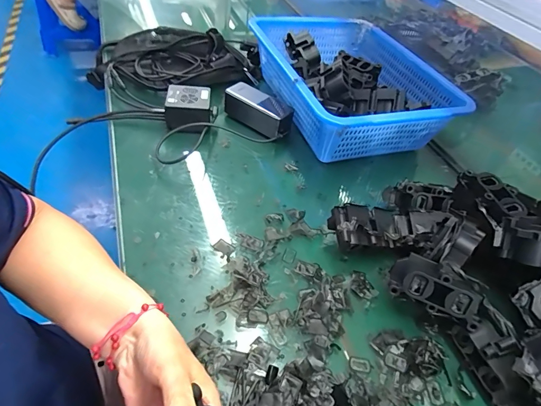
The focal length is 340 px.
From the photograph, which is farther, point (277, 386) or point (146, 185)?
point (146, 185)

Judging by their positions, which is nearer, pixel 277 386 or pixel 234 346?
pixel 277 386

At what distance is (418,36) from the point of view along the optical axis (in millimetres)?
969

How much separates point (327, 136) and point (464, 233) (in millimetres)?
238

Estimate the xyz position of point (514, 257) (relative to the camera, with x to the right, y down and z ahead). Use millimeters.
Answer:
(286, 63, 403)

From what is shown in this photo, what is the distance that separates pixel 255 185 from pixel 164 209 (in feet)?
0.490

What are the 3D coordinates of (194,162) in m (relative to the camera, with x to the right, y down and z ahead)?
(-0.355, -0.189, 1.611)

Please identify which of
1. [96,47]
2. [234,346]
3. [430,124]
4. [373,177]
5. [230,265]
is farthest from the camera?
[96,47]

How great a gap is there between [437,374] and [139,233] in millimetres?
395

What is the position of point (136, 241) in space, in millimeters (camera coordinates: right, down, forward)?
(-176, 50, 451)

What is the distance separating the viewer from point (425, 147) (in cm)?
70.2

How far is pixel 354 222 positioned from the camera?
438 millimetres

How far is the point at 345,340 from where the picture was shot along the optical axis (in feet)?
1.304

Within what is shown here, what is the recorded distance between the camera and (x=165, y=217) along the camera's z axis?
0.487m

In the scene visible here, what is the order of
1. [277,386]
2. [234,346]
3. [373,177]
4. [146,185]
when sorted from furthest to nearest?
1. [373,177]
2. [146,185]
3. [234,346]
4. [277,386]

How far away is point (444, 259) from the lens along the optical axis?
0.410 meters

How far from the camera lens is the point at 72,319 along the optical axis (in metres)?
0.305

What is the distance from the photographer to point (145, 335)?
274 millimetres

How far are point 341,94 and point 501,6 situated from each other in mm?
263

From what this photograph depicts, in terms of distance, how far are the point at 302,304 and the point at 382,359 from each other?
0.107 m

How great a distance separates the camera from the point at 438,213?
478mm

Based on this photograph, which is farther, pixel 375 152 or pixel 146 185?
pixel 375 152

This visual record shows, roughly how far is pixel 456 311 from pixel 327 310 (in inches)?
5.56
